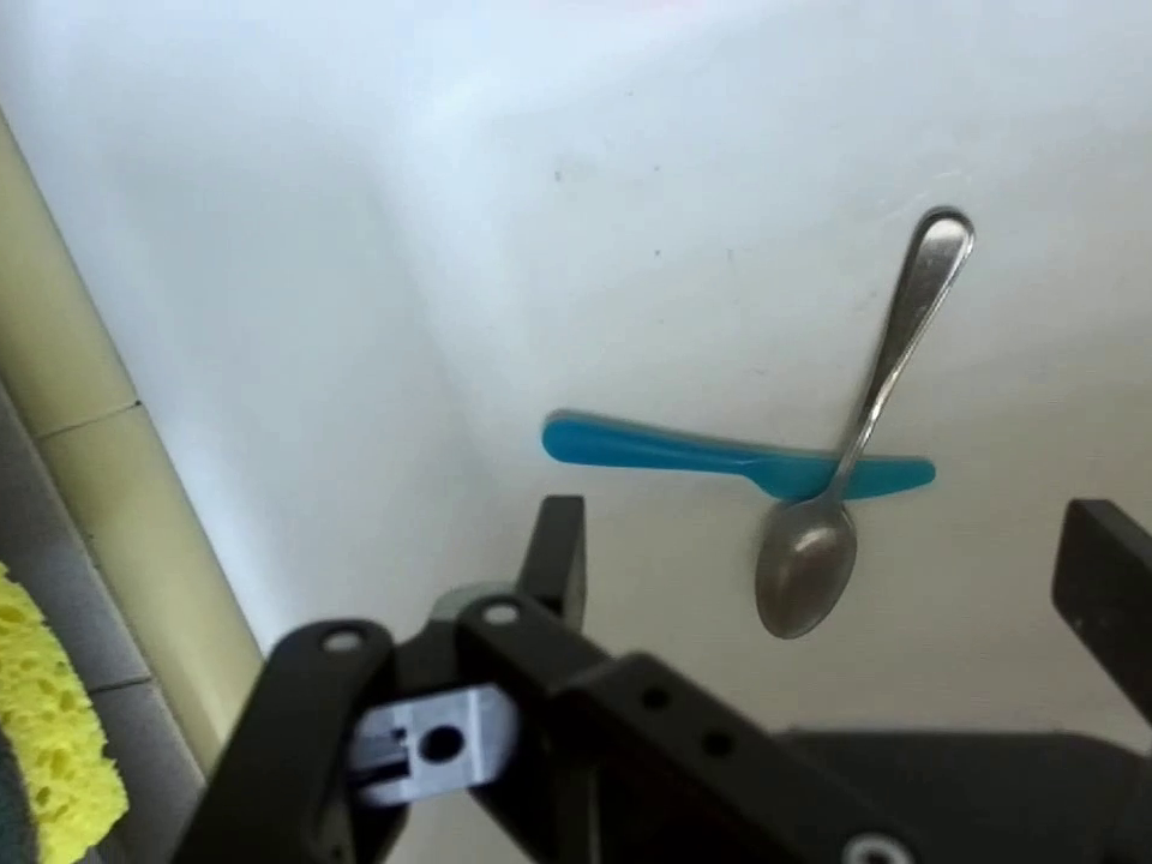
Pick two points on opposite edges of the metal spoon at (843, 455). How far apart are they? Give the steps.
Actual size ≈ 19.7 cm
Endpoints: (777, 635), (934, 211)
Size in pixels = √((934 − 777)² + (635 − 211)²) = 452 px
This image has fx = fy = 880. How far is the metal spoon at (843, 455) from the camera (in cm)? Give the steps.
Distance from the camera = focal length × actual size / size in pixels = 880 × 19.7 / 452 = 38.4 cm
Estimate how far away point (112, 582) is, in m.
0.247
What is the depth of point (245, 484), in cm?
26.8
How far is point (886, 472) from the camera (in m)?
0.389
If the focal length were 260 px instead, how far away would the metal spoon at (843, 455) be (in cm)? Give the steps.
Distance from the camera = focal length × actual size / size in pixels = 260 × 19.7 / 452 = 11.3 cm
